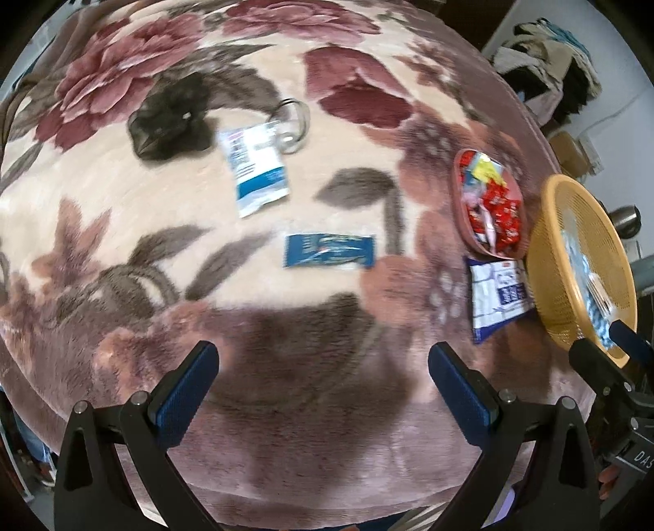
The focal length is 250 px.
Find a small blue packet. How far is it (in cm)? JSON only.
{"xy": [329, 250], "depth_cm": 21.4}
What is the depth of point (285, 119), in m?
0.261
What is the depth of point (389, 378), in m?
0.195
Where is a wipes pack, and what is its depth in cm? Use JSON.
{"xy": [497, 298], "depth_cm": 22.8}
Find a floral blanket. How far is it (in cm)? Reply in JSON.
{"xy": [122, 205], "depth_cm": 20.7}
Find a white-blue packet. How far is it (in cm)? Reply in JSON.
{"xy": [255, 170], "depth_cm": 20.9}
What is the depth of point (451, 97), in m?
0.326
